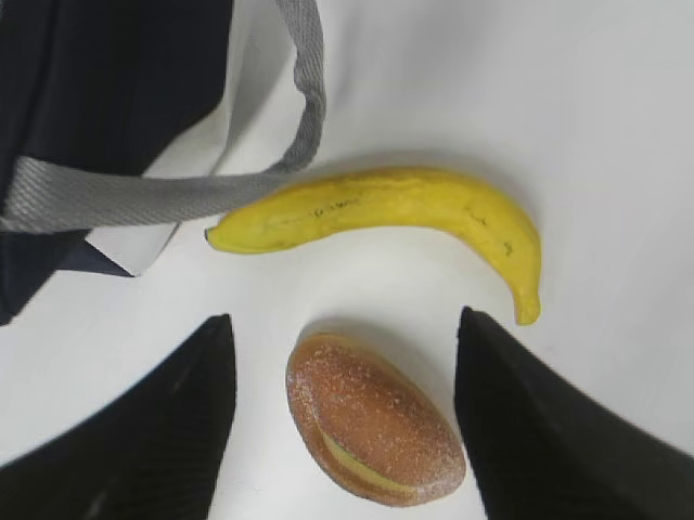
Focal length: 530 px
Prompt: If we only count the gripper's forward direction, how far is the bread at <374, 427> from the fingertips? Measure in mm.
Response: 101 millimetres

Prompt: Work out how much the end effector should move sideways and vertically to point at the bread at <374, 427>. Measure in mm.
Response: 16 millimetres right, 119 millimetres down

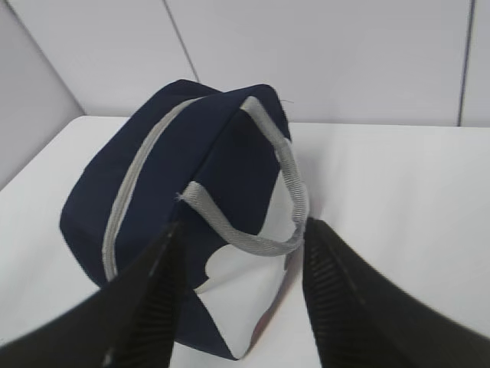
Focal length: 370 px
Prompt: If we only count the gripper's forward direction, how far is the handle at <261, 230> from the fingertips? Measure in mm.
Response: 196 millimetres

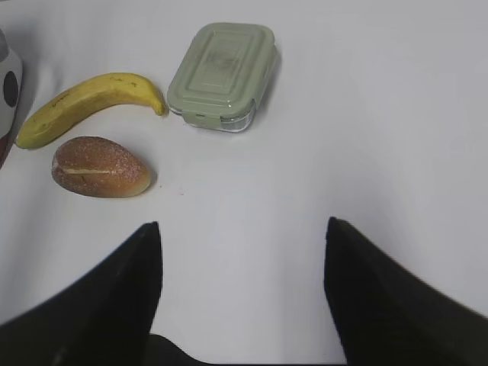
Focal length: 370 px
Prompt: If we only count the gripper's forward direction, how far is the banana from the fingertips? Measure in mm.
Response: 372 millimetres

